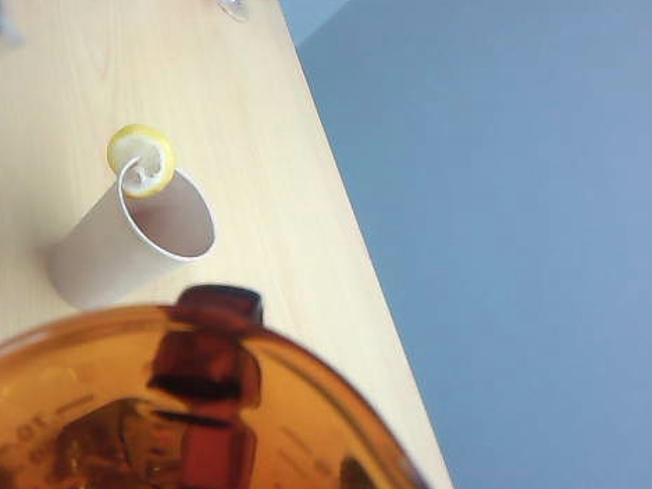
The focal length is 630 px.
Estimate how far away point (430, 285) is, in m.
1.86
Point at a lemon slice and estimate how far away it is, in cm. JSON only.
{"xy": [138, 141], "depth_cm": 37.8}
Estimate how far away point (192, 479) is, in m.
0.09
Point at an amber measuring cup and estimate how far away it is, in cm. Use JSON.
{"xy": [132, 436], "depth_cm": 8.3}
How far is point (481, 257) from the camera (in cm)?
177.3
